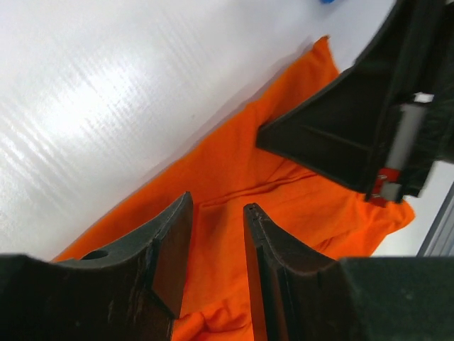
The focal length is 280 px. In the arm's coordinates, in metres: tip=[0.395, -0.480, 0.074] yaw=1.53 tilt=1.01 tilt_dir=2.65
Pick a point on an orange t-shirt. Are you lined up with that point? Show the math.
Orange t-shirt: at (228, 174)
Going straight down, the gripper lands at: (183, 202)
Gap right in the picture ~ 0.025 m
Gap up in the picture ~ 0.018 m
Picture right, in the arm's axes = (cos(yaw), sin(yaw)) = (cos(1.53), sin(1.53)) = (0.041, 0.999)
Picture up, in the arm's axes = (-sin(yaw), cos(yaw)) = (-0.999, 0.041)
Move = gap right * picture right + gap up * picture up = 0.025 * (0.041, 0.999) + 0.018 * (-0.999, 0.041) = (-0.017, 0.026) m
Target = tip + move = (0.395, -0.480) + (-0.017, 0.026) = (0.378, -0.454) m
Length of the move = sqrt((-0.017)**2 + 0.026**2) = 0.031 m
Lined up (within 0.02 m)? 0.031 >= 0.02, so no
